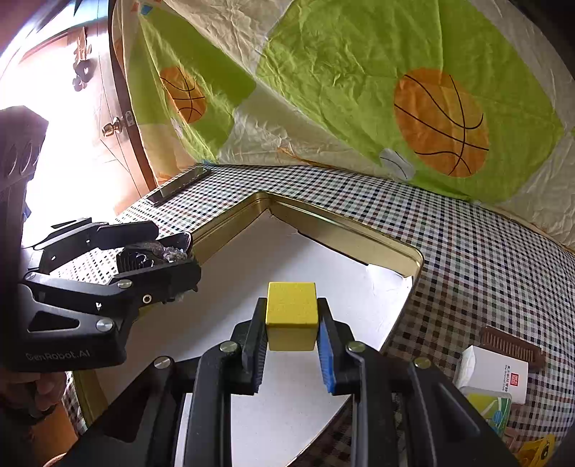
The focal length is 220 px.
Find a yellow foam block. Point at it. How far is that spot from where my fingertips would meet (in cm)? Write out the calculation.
Where the fingertips would meet: at (291, 308), depth ≈ 12.9 cm
Yellow foam block: at (292, 322), depth ≈ 9.7 cm
Ahead = object depth − fingertip depth = 9.7 − 12.9 = -3.2 cm
Right of the fingertips ≈ 0.0 cm
Down from the fingertips ≈ -0.3 cm
Straight-line distance = √(ahead² + right² + down²) = √((-3.2)² + 0.0² + (-0.3)²) = 3.2 cm
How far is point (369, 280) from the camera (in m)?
0.200
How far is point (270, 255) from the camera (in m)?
0.237
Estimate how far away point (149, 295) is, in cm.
8.9
